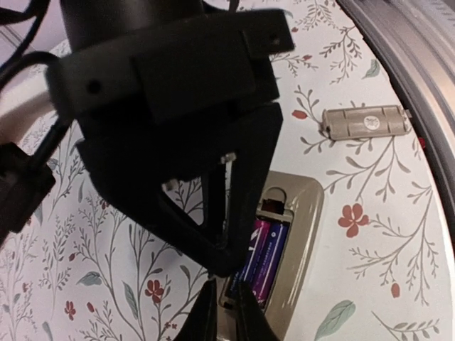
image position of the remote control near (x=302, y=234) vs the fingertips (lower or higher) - Higher.
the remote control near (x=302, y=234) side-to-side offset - Right by 3.7 cm.
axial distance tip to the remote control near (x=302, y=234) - 2.3 cm.
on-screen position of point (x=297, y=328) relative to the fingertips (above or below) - Below.
